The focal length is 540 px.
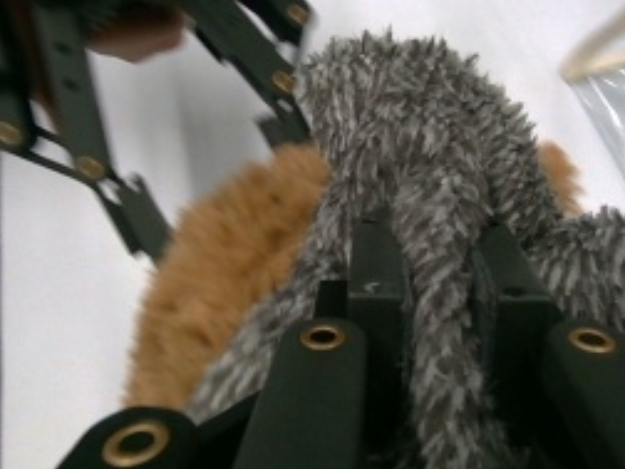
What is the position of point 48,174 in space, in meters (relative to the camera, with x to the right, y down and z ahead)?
(-0.136, -0.031, 0.294)

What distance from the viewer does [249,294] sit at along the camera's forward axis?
6.25 inches

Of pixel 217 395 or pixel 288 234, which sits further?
pixel 288 234

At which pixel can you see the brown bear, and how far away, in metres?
(219, 259), 0.168 metres

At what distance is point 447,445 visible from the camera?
0.071 m

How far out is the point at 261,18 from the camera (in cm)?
17.8

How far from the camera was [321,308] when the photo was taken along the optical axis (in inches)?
3.38

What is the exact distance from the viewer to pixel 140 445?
0.062 metres

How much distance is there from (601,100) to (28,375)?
1.010 feet

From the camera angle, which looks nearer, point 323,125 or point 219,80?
point 323,125

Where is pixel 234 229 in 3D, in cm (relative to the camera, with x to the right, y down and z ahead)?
(-2.4, -0.2, 17.1)

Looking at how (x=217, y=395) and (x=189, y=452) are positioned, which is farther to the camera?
(x=217, y=395)

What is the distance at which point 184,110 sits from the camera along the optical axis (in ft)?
1.005

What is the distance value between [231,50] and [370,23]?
0.582 ft

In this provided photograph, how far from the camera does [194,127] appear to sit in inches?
11.81

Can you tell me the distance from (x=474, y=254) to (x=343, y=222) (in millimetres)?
36

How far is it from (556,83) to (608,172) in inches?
2.42

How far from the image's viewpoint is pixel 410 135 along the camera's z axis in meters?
0.122
